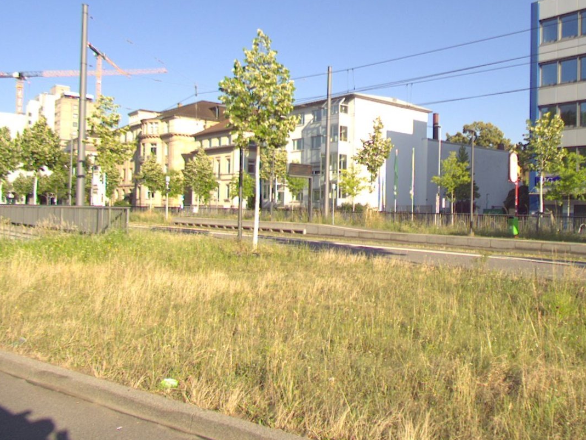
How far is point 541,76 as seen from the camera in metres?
40.9

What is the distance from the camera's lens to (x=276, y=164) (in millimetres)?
38006

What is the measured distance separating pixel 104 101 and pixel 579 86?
3313 centimetres

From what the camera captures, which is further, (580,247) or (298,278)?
(580,247)

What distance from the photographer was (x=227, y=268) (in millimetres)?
11431

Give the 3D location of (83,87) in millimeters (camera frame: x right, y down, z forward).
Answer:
(-9009, -5602, 24537)

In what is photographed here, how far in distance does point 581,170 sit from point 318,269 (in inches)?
1193

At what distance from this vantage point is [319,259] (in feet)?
39.7

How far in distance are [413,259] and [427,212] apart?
54.5 meters

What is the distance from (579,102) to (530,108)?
12.5 ft

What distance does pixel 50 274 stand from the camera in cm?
1070

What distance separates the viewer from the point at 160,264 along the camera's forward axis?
496 inches

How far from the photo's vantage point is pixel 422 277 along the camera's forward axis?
9.30 m

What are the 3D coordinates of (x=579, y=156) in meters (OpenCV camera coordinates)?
(21.17, -4.54, 38.33)

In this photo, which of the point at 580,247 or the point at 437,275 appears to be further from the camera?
the point at 580,247

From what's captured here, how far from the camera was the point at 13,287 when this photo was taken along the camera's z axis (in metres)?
9.52

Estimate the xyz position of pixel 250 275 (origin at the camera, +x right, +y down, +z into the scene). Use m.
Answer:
(-0.77, 0.99, 10.33)

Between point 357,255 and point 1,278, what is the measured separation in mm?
6973

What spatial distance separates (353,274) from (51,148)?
76.8 ft

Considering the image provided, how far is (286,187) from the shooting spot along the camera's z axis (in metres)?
67.7

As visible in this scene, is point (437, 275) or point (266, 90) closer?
point (437, 275)

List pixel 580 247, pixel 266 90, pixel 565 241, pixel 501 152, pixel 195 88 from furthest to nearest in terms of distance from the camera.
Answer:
pixel 501 152
pixel 195 88
pixel 565 241
pixel 580 247
pixel 266 90

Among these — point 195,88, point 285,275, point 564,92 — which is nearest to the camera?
point 285,275
